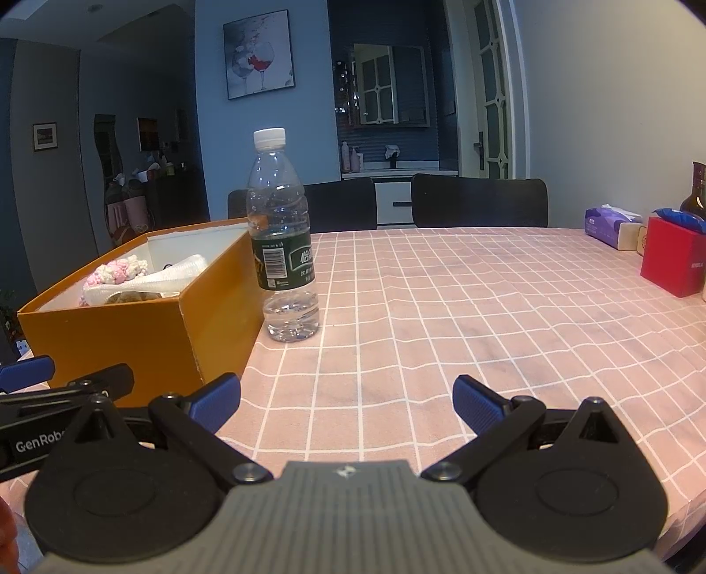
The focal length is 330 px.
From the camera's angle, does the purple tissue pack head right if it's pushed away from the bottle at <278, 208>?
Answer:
yes
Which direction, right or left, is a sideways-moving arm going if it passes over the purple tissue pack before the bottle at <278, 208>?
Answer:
left
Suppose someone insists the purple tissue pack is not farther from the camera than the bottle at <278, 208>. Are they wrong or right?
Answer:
wrong
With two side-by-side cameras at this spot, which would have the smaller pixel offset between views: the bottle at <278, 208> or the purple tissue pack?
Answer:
the purple tissue pack
